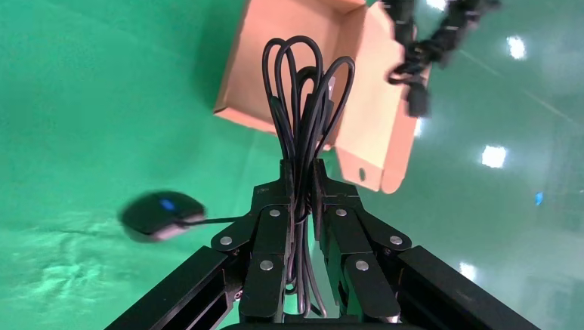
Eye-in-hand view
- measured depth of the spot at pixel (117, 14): 39.7 cm
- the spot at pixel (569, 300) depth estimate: 107.1 cm
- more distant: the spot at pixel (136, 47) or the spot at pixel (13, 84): the spot at pixel (136, 47)
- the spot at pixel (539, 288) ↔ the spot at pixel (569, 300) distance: 20.7 cm
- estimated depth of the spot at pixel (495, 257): 85.2 cm
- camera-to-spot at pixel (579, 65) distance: 100.5 cm
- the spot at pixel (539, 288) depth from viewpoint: 97.3 cm
